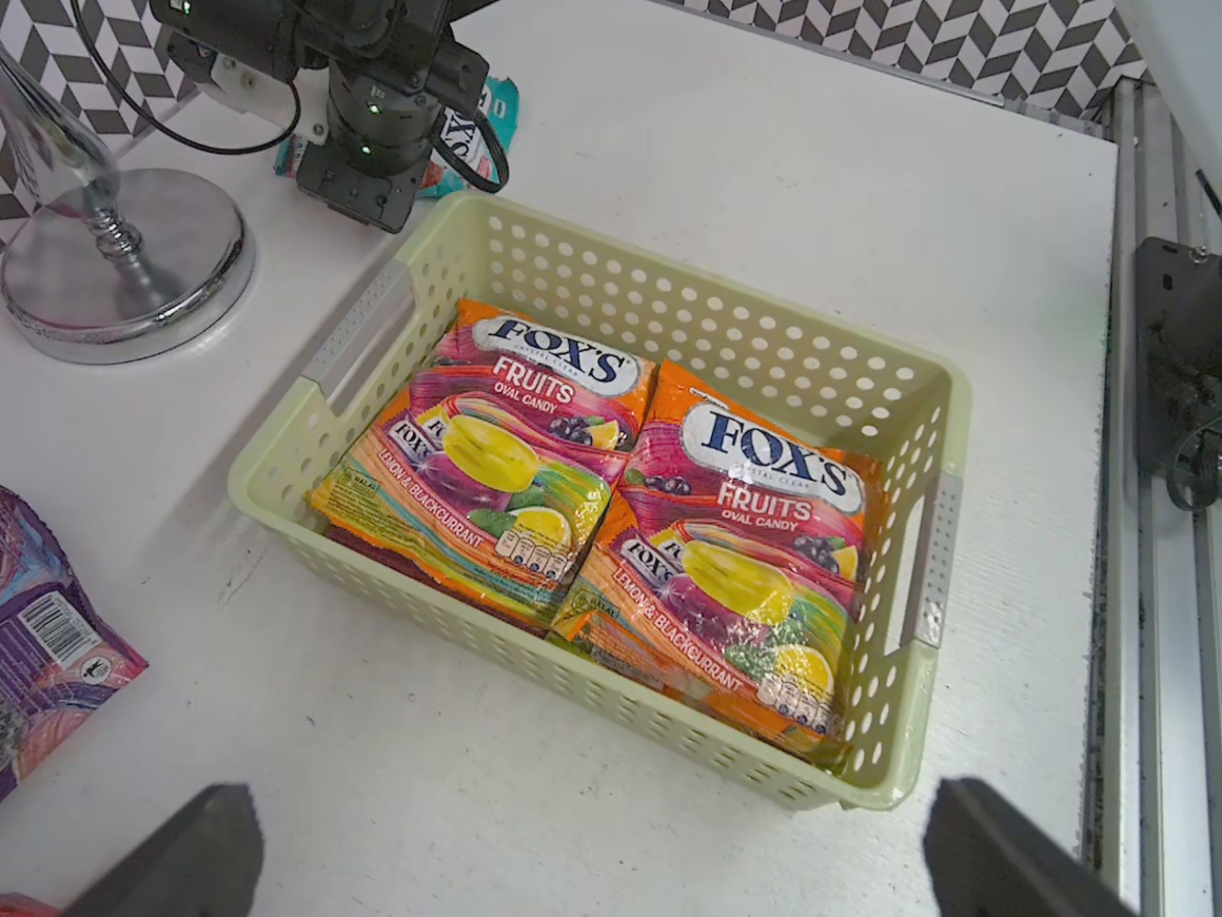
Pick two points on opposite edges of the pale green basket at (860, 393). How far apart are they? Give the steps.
True size ≈ 28.9 cm
Edges: (339, 324), (942, 621)
Size in pixels = sqrt((942 - 339)^2 + (621 - 324)^2) = 672 px
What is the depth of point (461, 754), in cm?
32.1
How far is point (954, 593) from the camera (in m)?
0.37
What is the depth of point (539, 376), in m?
0.37
